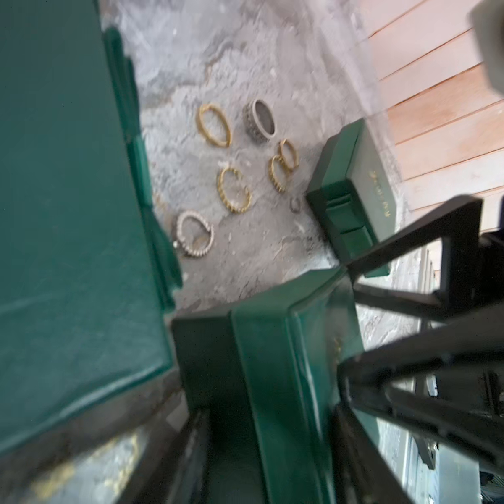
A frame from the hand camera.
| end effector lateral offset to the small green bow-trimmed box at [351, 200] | 5.0 cm to the right |
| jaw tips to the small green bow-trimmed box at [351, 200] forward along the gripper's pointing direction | 11.1 cm |
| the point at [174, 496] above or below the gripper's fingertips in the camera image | below |
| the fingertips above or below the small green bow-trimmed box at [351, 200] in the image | below |
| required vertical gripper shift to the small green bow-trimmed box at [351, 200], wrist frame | 3.8 cm up |
